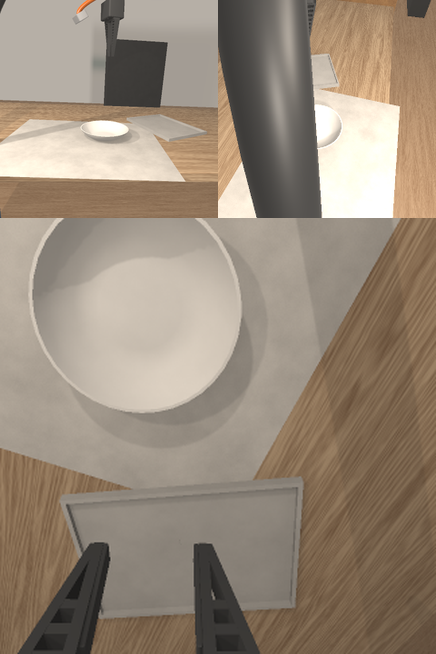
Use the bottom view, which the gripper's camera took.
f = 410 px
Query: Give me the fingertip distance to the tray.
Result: 378 mm
